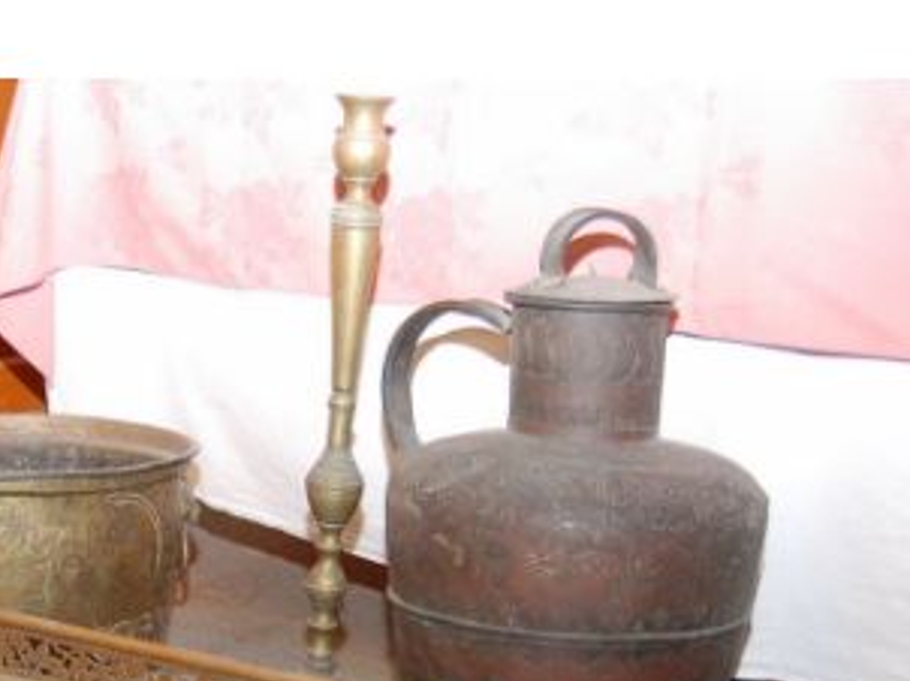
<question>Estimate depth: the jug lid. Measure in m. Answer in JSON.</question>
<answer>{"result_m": 2.15}</answer>
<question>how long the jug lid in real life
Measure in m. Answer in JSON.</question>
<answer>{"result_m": 0.12}</answer>
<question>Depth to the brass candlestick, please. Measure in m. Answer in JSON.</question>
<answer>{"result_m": 2.36}</answer>
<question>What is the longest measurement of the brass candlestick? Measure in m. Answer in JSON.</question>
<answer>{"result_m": 0.52}</answer>
